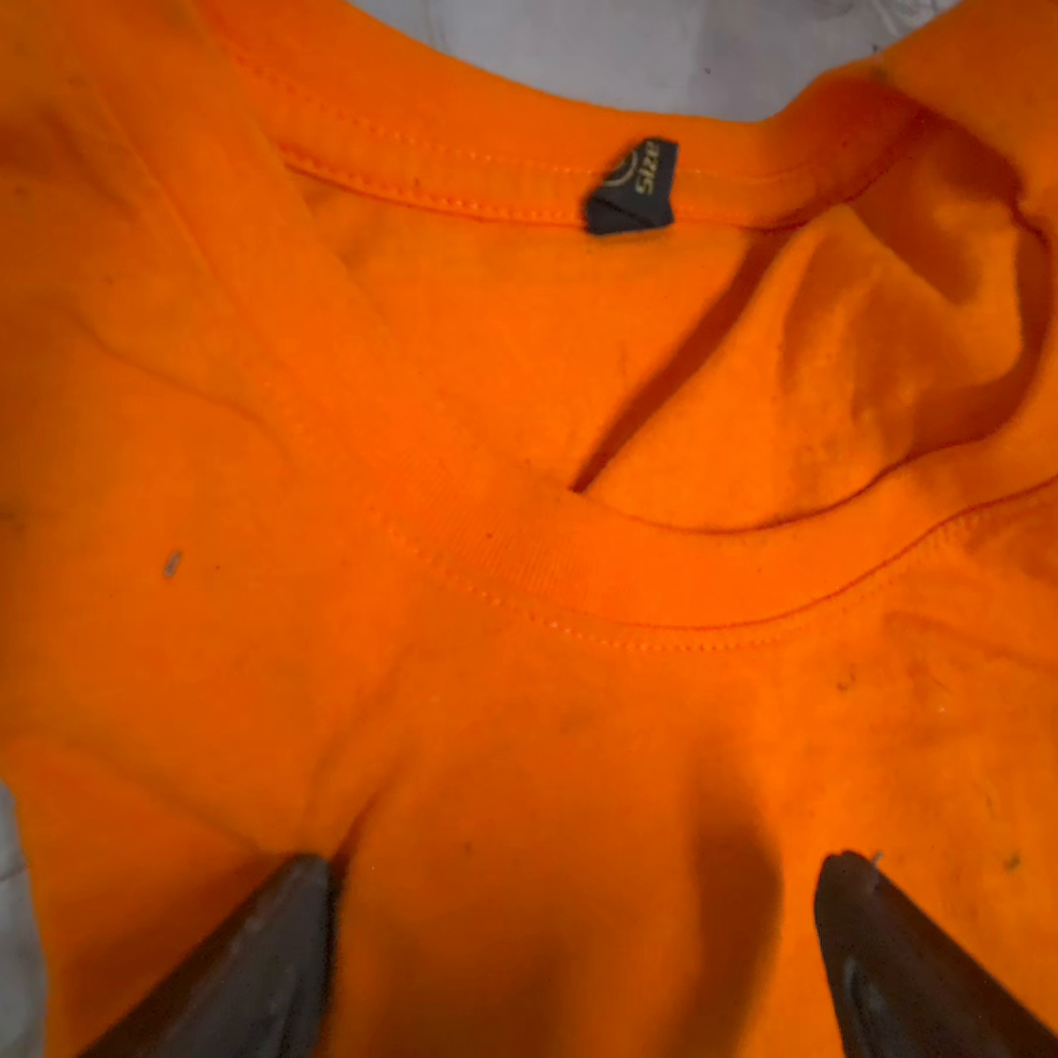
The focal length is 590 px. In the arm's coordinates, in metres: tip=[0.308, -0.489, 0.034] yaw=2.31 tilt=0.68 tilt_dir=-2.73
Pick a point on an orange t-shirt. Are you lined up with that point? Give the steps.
Orange t-shirt: at (525, 563)
Where the gripper would land, going straight down: (579, 879)
Offset right in the image ≈ -0.009 m
Offset up in the image ≈ 0.048 m
Image right, in the arm's axes = (cos(yaw), sin(yaw)) = (cos(2.31), sin(2.31)) = (-0.674, 0.739)
Image up, in the arm's axes = (-sin(yaw), cos(yaw)) = (-0.739, -0.674)
Move = offset right × image right + offset up × image up = -0.009 × (-0.674, 0.739) + 0.048 × (-0.739, -0.674) = (-0.029, -0.039) m
Goal = tip + move = (0.308, -0.489) + (-0.029, -0.039) = (0.279, -0.528) m
Distance to move = √((-0.029)² + (-0.039)²) = 0.049 m
Lined up (within 0.02 m)? 0.049 ≥ 0.02, so no
